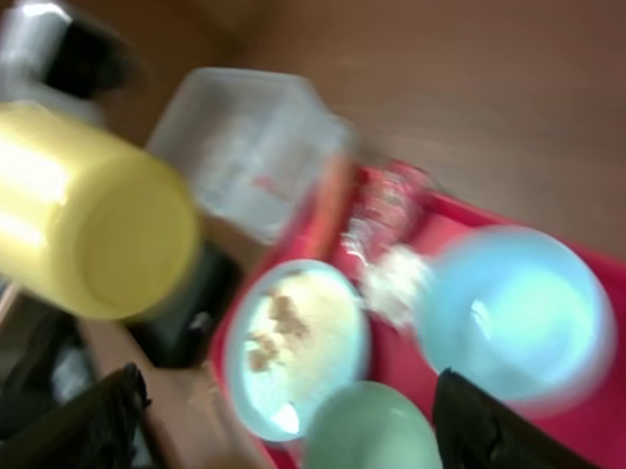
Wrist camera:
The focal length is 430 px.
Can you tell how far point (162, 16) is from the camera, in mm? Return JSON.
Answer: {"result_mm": 803}
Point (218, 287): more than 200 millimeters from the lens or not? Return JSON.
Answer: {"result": true}
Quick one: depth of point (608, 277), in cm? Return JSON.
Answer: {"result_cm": 30.4}
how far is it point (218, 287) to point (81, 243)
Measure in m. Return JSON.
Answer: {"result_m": 0.439}
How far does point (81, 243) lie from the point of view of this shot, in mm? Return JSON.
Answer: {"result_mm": 132}
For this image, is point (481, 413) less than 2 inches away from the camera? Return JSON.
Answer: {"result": false}
